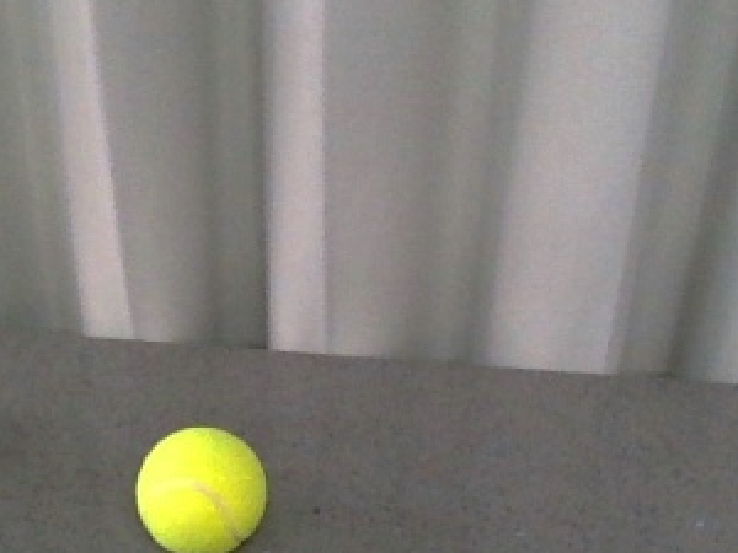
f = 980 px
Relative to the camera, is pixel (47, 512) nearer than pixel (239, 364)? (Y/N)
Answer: Y.
